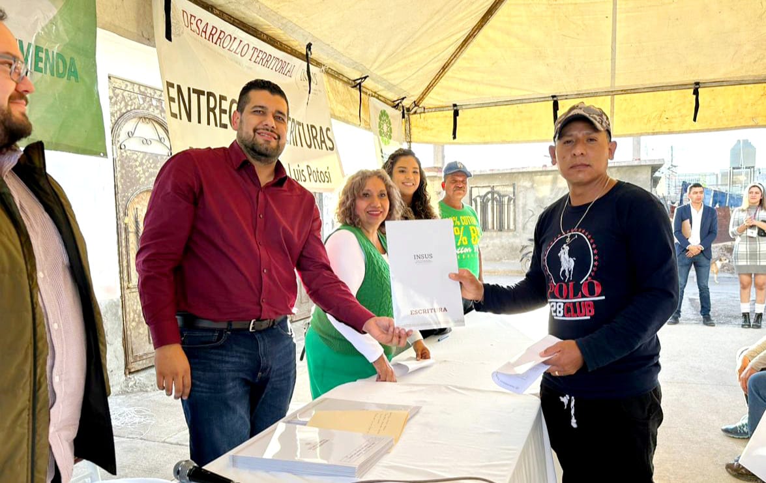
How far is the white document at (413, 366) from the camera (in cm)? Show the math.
Opposite edges: (393, 369), (435, 361)
True span ≈ 16.6 cm
Apparent span = √((435 − 393)² + (369 − 361)²) = 43 px
Focal length ≈ 480 px
Distance from the camera = focal length × true span / apparent span = 480 × 16.6 / 43 = 185.3 cm
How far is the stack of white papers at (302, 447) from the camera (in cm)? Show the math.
Opposite edges: (242, 445), (379, 460)
True span ≈ 30.4 cm
Apparent span = √((379 − 242)² + (460 − 445)²) = 138 px
Distance from the camera = focal length × true span / apparent span = 480 × 30.4 / 138 = 105.7 cm
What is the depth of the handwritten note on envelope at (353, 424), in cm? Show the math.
Opposite edges: (314, 413), (404, 429)
True span ≈ 23.7 cm
Apparent span = √((404 − 314)² + (429 − 413)²) = 91 px
Distance from the camera = focal length × true span / apparent span = 480 × 23.7 / 91 = 125.0 cm
